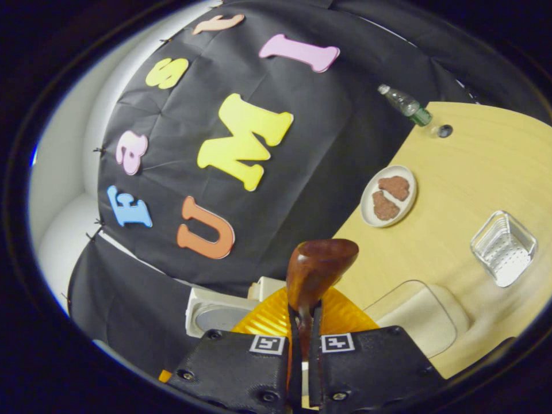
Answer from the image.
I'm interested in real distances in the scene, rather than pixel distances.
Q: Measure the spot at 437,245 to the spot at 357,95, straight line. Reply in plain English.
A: The real-world distance between the spot at 437,245 and the spot at 357,95 is approximately 61.9 cm.
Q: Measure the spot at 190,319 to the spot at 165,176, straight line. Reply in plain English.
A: The real-world distance between the spot at 190,319 and the spot at 165,176 is approximately 70.0 cm.
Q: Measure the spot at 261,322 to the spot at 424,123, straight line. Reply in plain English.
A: The real-world distance between the spot at 261,322 and the spot at 424,123 is approximately 54.8 cm.
